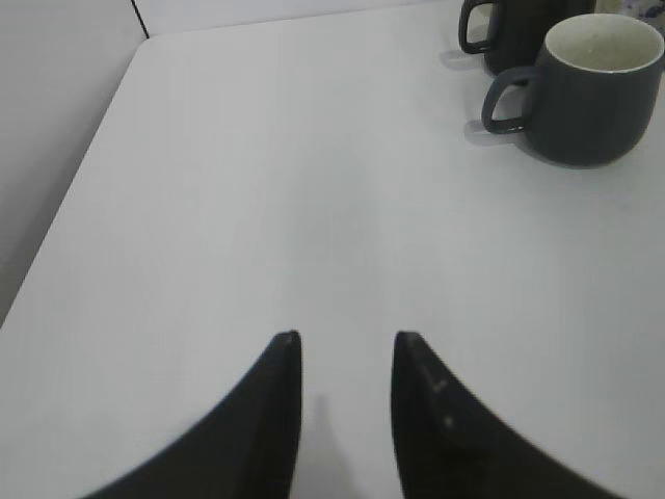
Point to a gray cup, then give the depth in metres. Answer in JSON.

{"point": [591, 87], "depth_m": 0.339}

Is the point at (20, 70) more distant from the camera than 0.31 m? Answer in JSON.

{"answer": true}

